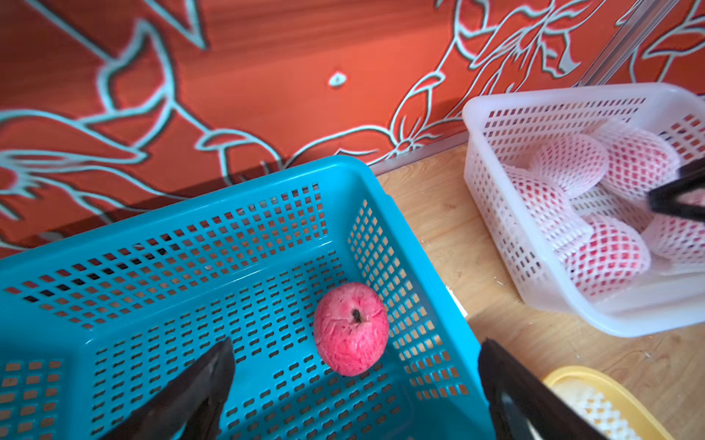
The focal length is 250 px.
The camera is separated from the point at (231, 282) by 279 mm.
The estimated depth of the point at (437, 314) from the camera is 181 mm.
The point at (357, 338) is at a depth of 196 mm.
A straight line from the point at (231, 282) to the point at (589, 72) would be 762 mm long.
